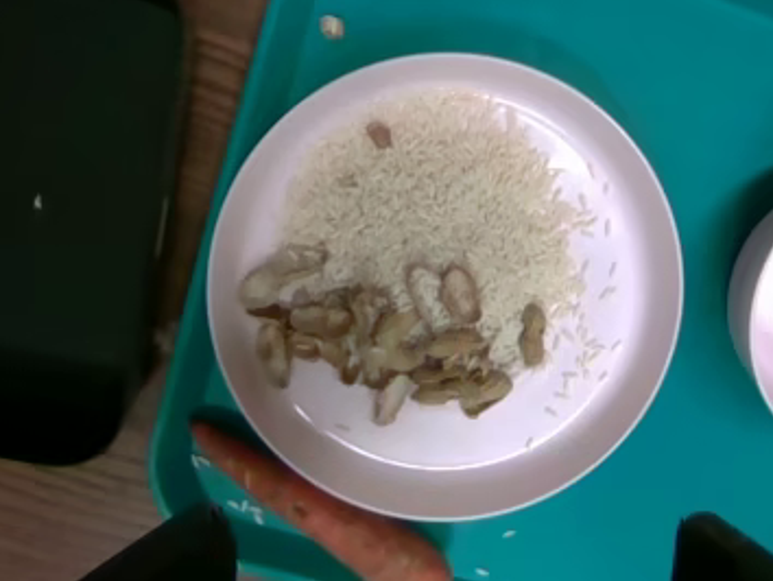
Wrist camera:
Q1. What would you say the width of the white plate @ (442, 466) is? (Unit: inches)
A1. 7.3 inches.

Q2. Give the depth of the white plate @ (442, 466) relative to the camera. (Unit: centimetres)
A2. 30.9 centimetres.

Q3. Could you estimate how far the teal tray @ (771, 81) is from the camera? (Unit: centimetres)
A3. 29.2 centimetres.

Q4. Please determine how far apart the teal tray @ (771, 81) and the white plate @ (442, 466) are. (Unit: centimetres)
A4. 21.3 centimetres.

